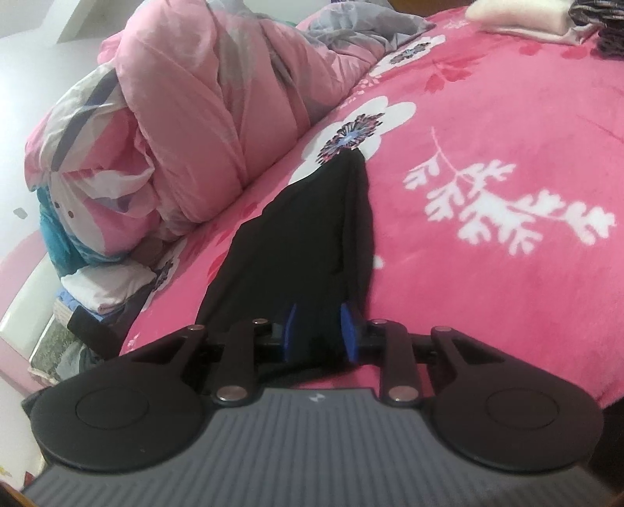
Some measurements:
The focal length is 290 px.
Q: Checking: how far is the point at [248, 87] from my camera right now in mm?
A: 479
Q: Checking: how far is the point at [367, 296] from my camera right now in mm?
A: 186
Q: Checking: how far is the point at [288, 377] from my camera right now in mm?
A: 163
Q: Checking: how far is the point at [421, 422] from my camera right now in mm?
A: 44
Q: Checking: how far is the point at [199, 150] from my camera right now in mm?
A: 494
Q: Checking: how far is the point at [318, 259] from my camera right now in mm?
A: 217
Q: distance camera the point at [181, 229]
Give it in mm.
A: 702
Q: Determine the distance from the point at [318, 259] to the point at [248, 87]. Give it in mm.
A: 416
